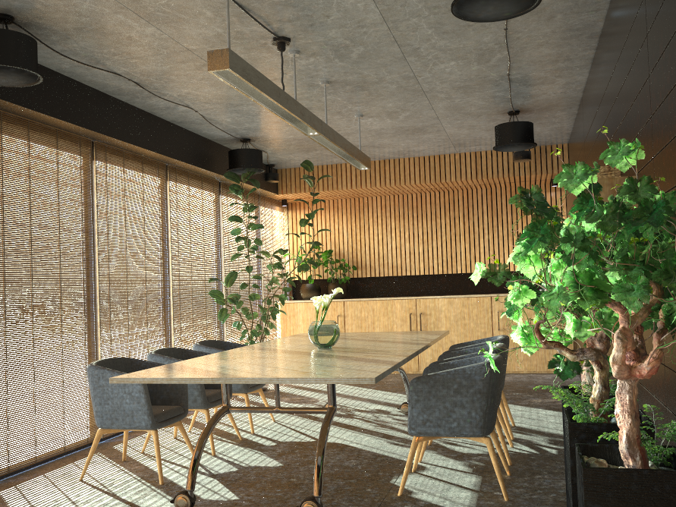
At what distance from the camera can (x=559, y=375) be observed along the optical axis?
130 inches

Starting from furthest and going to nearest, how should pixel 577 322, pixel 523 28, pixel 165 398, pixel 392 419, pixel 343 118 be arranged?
pixel 343 118, pixel 392 419, pixel 165 398, pixel 523 28, pixel 577 322

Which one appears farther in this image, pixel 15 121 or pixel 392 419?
pixel 392 419

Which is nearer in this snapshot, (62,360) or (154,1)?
(154,1)

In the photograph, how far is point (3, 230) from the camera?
5652 millimetres

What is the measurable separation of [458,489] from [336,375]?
4.61ft

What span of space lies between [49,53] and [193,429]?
3.98 metres

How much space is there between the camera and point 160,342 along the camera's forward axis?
7941 millimetres

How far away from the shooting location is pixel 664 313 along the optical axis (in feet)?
6.88

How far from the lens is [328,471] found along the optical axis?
5.36 m

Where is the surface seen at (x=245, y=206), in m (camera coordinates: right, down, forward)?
(-1.34, -0.67, 9.73)

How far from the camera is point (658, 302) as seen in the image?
219 cm

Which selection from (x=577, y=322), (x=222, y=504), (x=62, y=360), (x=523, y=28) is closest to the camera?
(x=577, y=322)

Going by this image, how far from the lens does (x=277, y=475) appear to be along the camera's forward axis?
5.31 meters

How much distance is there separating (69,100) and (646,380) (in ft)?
17.4

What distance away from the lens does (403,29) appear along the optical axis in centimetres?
536

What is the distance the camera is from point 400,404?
325 inches

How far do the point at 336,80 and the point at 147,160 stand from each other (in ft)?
8.72

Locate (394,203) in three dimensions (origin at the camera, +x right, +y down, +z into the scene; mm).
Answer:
(995, -892, 11933)

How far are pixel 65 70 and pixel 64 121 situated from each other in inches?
17.6

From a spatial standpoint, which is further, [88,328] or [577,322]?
[88,328]

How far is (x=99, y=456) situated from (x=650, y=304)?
540 centimetres

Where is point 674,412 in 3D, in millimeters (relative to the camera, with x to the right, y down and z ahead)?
(1677, 793, 3335)
